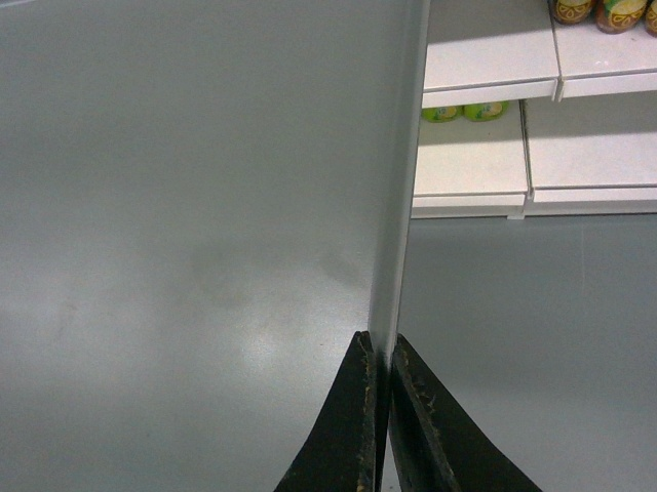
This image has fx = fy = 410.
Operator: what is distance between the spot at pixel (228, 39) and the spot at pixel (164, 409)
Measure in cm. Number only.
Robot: 12.7
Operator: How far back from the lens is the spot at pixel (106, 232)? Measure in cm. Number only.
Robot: 13.8
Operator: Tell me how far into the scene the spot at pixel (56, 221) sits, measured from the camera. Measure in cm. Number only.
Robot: 14.5
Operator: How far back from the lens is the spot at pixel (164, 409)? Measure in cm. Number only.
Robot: 11.5
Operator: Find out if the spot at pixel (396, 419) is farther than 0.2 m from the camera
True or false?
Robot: false
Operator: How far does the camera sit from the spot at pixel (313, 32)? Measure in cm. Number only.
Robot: 13.9
